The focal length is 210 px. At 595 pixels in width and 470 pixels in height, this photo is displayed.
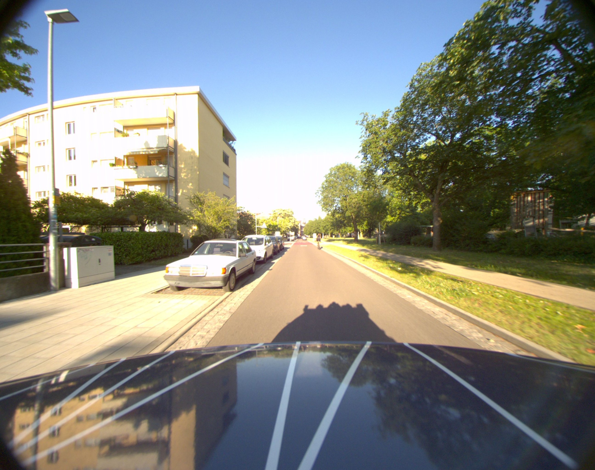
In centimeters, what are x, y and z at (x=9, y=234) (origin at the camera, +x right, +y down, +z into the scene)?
(-694, -7, 502)

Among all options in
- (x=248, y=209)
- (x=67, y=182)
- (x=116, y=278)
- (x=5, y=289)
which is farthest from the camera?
(x=248, y=209)

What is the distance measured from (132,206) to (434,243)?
1769 centimetres

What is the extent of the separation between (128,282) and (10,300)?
8.17 ft

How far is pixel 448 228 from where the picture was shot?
14.1 m

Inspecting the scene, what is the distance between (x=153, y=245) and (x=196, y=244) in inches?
294

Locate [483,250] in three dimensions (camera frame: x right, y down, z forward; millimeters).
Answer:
(10238, 754, 11551)

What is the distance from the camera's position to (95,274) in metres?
6.13

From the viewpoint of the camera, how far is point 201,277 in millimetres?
5066

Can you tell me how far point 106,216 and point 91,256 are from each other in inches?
194

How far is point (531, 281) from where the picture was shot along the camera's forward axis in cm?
626

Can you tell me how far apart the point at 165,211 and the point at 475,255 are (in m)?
17.7

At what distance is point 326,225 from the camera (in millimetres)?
62812

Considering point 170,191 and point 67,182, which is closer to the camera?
point 170,191

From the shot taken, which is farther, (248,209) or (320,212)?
(248,209)

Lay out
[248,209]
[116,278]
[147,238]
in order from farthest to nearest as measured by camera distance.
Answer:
[248,209]
[147,238]
[116,278]

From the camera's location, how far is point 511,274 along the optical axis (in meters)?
6.88

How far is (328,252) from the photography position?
2036cm

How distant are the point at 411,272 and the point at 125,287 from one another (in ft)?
32.6

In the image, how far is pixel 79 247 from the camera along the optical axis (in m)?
6.16

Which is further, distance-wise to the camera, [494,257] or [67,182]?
[67,182]

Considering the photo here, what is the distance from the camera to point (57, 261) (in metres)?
5.48

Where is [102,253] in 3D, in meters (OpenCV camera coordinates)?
(-6.00, 0.50, 6.40)
